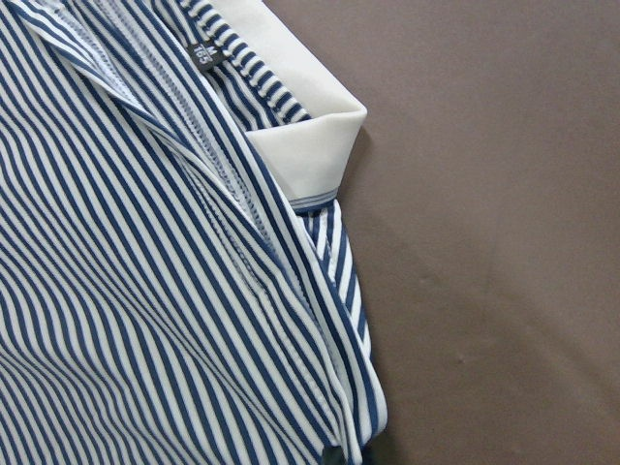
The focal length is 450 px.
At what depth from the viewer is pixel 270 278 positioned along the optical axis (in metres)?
0.191

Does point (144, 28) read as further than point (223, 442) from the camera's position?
Yes

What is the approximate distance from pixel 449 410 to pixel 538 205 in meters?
0.095

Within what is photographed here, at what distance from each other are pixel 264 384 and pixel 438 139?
0.130 meters

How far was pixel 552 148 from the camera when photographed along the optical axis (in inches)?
7.53

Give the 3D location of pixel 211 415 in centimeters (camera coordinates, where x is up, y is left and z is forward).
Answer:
(-7.8, 4.2, 18.9)

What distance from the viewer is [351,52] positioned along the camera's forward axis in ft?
0.701

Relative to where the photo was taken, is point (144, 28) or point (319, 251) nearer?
point (319, 251)

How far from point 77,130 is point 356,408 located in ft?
0.605

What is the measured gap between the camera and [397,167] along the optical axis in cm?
20.4

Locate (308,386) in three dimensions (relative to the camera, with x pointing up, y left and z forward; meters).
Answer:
(-0.063, 0.001, 0.181)

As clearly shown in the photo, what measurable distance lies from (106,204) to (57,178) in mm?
30

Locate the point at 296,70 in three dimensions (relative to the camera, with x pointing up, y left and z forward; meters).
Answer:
(0.075, 0.007, 0.209)

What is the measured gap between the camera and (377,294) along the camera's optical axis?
0.656 feet

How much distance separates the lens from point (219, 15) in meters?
0.219

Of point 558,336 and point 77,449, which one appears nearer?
point 558,336

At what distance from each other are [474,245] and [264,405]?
0.364 feet

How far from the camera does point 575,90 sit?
191 mm

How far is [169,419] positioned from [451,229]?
0.147 meters

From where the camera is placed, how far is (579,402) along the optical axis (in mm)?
180

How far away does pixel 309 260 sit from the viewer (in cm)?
19.0
